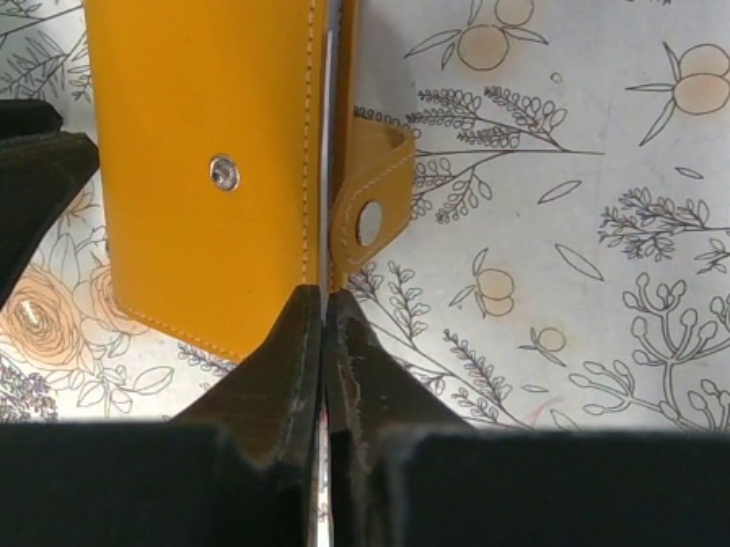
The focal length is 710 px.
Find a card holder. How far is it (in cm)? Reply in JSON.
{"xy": [219, 38], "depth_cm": 15.7}
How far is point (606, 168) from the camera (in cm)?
16.2
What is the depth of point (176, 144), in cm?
17.4
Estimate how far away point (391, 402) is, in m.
0.086
